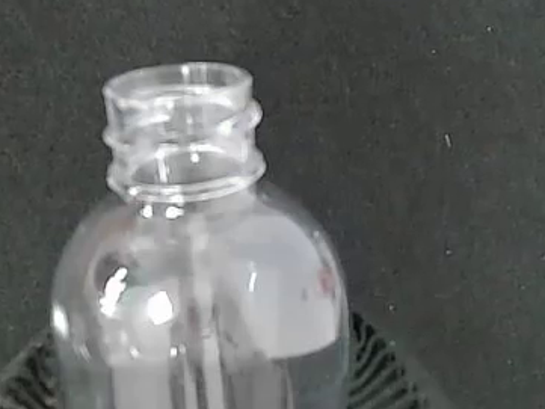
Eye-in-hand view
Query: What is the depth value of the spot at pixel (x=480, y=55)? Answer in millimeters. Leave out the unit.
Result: 209
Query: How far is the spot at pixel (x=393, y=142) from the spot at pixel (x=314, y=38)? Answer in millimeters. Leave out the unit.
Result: 37
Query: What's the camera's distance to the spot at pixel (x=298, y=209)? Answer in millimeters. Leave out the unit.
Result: 190
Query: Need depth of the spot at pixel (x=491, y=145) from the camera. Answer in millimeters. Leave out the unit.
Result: 209
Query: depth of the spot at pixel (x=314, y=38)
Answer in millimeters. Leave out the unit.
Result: 194
